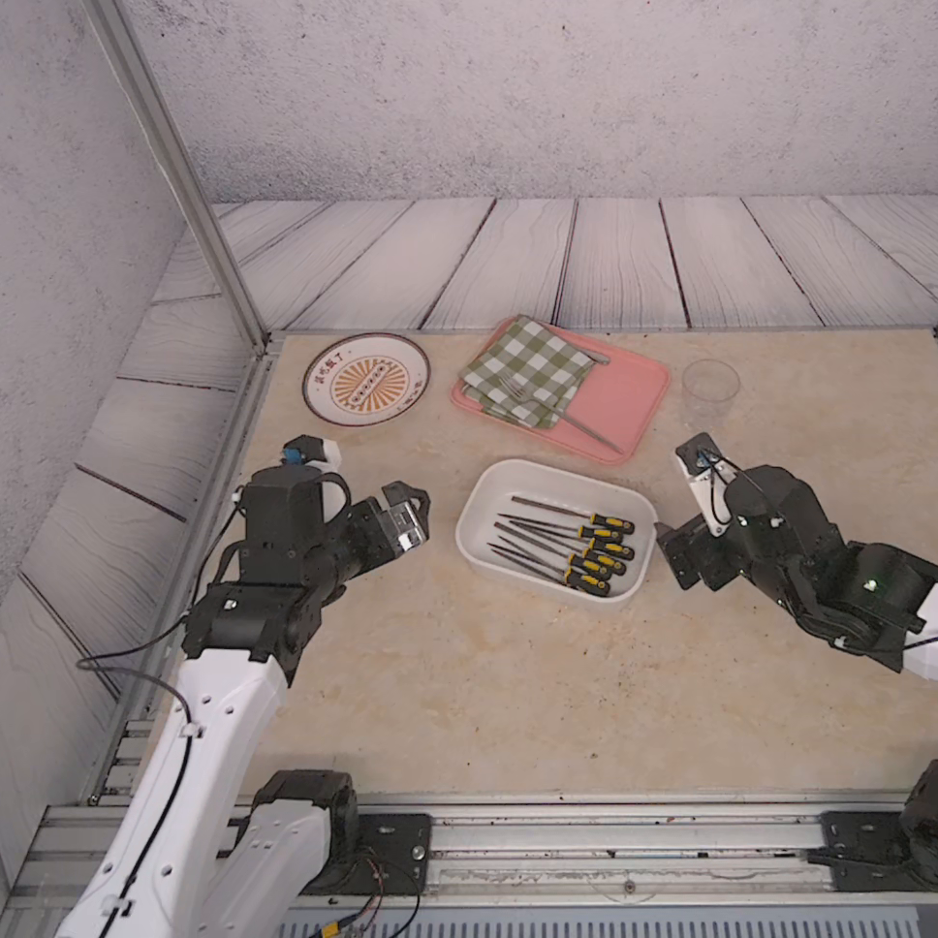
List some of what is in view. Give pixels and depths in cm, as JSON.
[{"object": "pink plastic tray", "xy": [613, 407], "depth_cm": 113.6}, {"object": "green checkered cloth", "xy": [528, 373], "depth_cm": 115.7}, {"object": "clear plastic cup", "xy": [706, 385], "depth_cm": 111.8}, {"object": "round patterned plate", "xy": [356, 379], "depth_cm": 117.4}]
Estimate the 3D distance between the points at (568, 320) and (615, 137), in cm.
34.4
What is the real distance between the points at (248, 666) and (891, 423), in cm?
95.4
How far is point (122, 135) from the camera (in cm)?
91.3
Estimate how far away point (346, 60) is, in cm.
92.5
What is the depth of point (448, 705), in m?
0.848
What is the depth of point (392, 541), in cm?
69.9
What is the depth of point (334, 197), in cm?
107.4
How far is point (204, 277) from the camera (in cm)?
112.7
